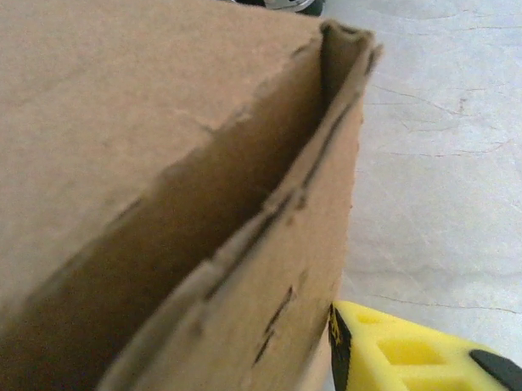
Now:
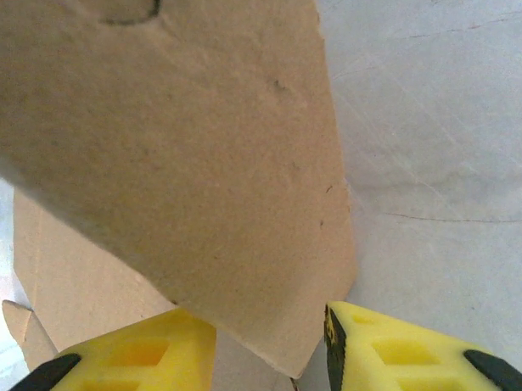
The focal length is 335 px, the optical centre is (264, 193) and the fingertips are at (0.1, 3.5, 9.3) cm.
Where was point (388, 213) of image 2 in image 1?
[374, 294]
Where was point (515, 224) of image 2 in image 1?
[472, 310]
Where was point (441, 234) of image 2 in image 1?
[417, 315]
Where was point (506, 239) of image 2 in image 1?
[465, 322]
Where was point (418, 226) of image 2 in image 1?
[398, 307]
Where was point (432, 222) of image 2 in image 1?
[410, 305]
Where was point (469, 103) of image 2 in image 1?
[437, 212]
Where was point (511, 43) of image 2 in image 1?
[465, 173]
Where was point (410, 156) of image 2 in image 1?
[392, 249]
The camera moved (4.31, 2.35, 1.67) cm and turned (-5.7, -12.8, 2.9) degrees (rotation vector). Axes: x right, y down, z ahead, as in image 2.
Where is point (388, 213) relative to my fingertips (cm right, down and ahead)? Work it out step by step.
Match in image 1: (374, 294)
Lens distortion: small
With the camera's turn undone = (374, 294) rotated by (5.7, 12.8, -2.9) degrees = (466, 259)
Disparity in x = 466 - 388 = 78 px
Pixels from centre = 466 - 264 = 202 px
Depth = (focal length * move right - pixels from centre * move ahead) / disparity = (335 * 4.31 - 202 * 1.67) / 78 = (1443.85 - 337.34) / 78 = 1106.51 / 78 = 14.2 cm
Right of the camera = (x - centre x) * depth / focal length = (388 - 264) * 14.2 / 335 = 5.3 cm
Down from the camera = (y - centre y) * depth / focal length = (213 - 193) * 14.2 / 335 = 0.8 cm
From the fingertips = (right, down, depth) - fingertips = (5.3, 0.8, 14.2) - (0.1, 3.5, 9.3) = (5.2, -2.7, 4.9) cm
Would the fingertips close on that exact spot? no
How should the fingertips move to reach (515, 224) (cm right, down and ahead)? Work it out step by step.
Match in image 1: (472, 310)
Lens distortion: small
With the camera's turn undone = (472, 310) rotated by (5.7, 12.8, -2.9) degrees = (592, 278)
Disparity in x = 592 - 515 = 77 px
Pixels from centre = 592 - 264 = 328 px
Depth = (focal length * move right - pixels from centre * move ahead) / disparity = (335 * 4.31 - 328 * 1.67) / 77 = (1443.85 - 547.76) / 77 = 896.09 / 77 = 11.6 cm
Right of the camera = (x - centre x) * depth / focal length = (515 - 264) * 11.6 / 335 = 8.7 cm
Down from the camera = (y - centre y) * depth / focal length = (224 - 193) * 11.6 / 335 = 1.1 cm
From the fingertips = (right, down, depth) - fingertips = (8.7, 1.1, 11.6) - (0.1, 3.5, 9.3) = (8.6, -2.4, 2.3) cm
Would the fingertips close on that exact spot? no
